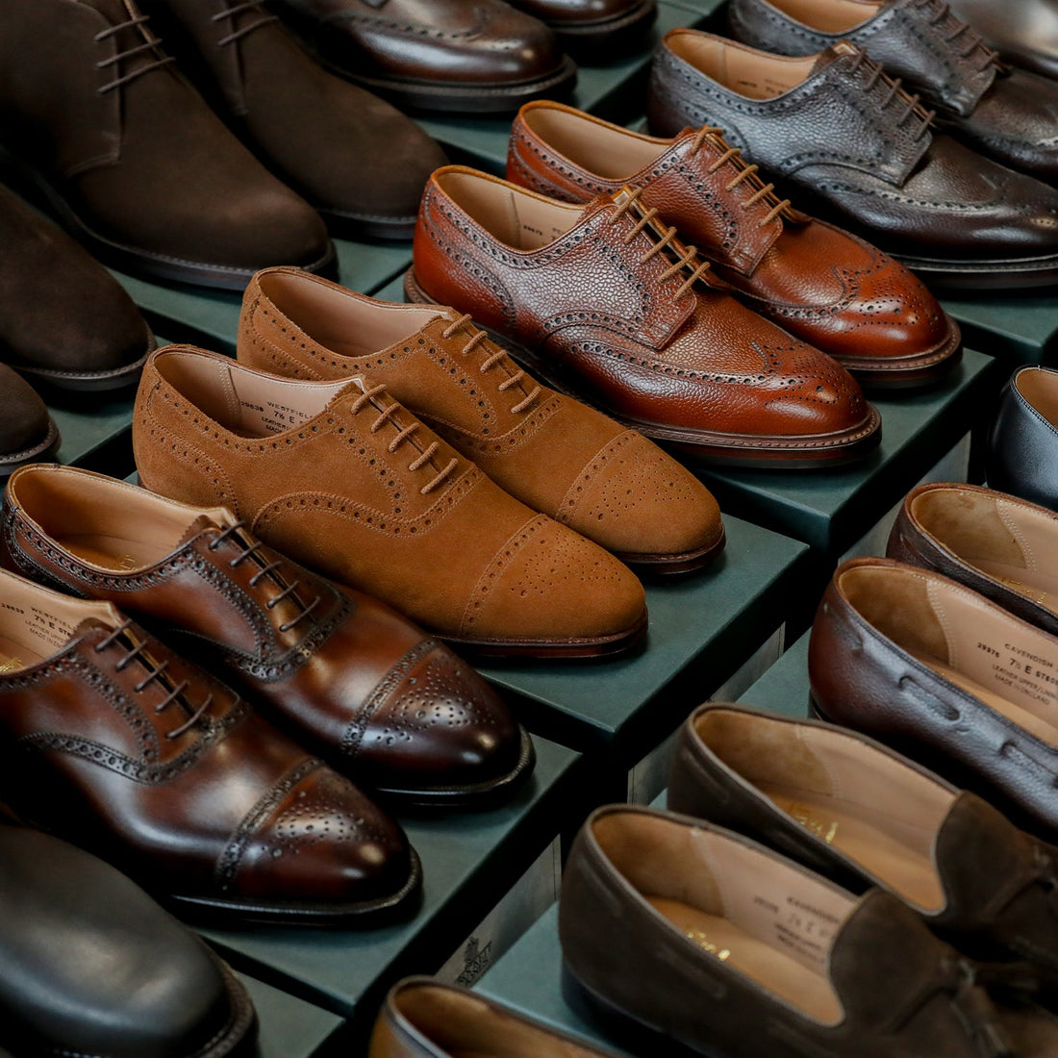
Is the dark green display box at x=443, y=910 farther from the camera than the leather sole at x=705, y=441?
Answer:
No
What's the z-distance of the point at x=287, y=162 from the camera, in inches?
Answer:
53.1in
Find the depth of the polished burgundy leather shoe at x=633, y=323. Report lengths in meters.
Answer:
1.161m
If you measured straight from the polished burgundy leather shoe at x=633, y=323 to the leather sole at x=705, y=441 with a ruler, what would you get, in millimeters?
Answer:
71mm
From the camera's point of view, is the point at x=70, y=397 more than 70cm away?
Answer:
Yes
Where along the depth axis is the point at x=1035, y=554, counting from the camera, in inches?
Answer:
42.3in
